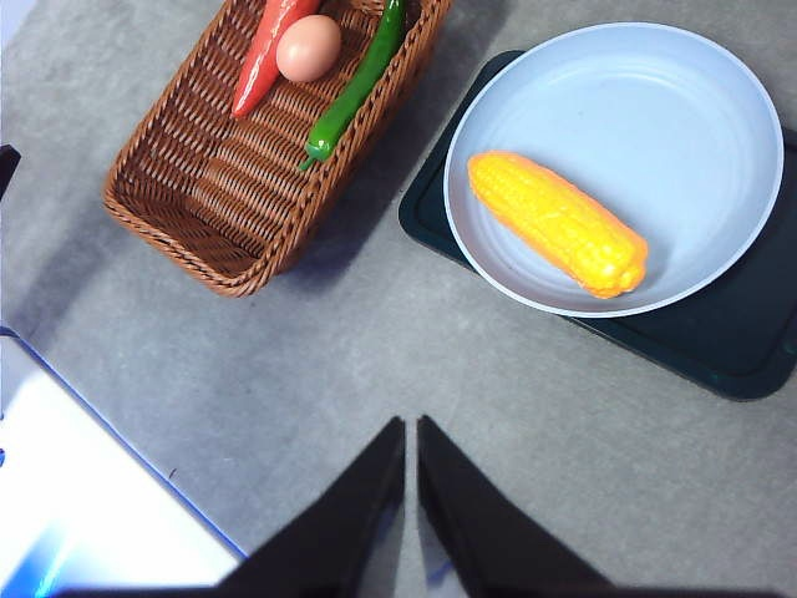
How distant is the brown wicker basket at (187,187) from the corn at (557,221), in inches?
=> 13.0 inches
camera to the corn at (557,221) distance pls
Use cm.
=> 33.1 centimetres
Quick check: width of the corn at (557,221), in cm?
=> 4.4 centimetres
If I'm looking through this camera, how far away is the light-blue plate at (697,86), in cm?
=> 35.7 centimetres
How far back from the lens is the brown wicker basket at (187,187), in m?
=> 0.494 metres
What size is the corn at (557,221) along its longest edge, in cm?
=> 13.6 centimetres
